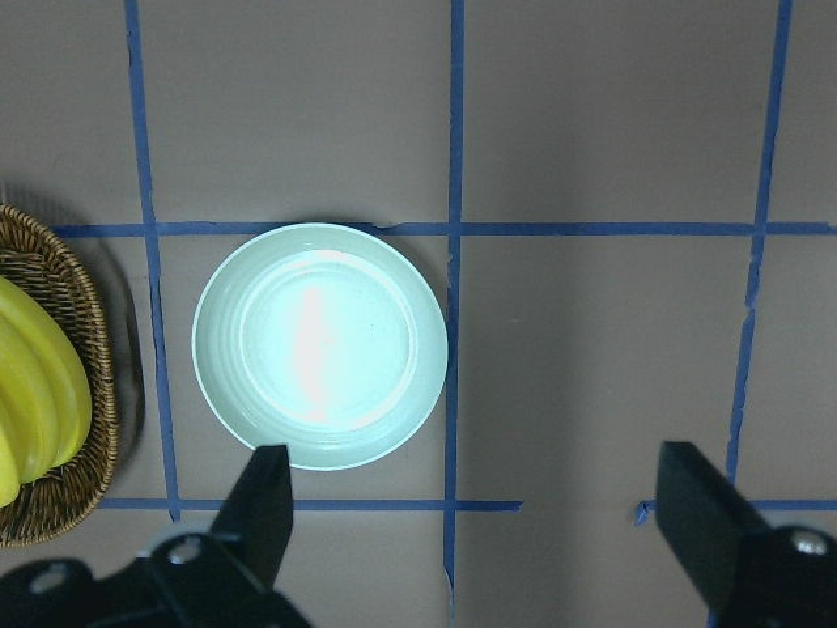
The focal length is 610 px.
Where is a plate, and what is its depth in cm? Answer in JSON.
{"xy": [321, 339], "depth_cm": 48.8}
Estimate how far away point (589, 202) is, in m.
0.473
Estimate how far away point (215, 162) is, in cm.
46.7
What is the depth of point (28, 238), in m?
0.458
